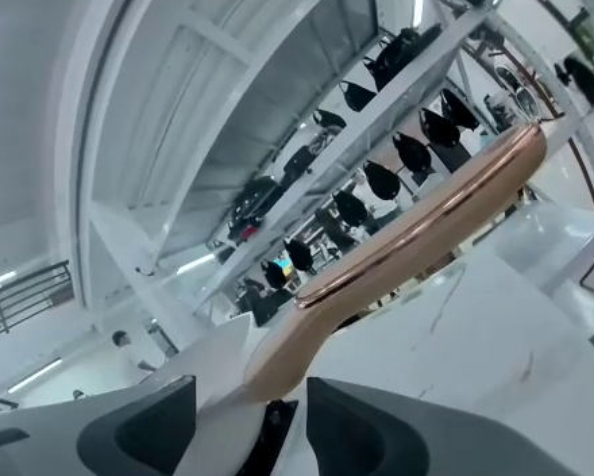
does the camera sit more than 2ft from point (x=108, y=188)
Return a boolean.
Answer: True
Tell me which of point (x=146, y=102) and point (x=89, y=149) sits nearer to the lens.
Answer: point (x=89, y=149)
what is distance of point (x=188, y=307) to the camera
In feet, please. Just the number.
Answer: 3.9
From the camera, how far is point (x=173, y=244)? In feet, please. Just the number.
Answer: 4.0
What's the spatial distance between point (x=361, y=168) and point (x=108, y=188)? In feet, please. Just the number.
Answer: 6.1
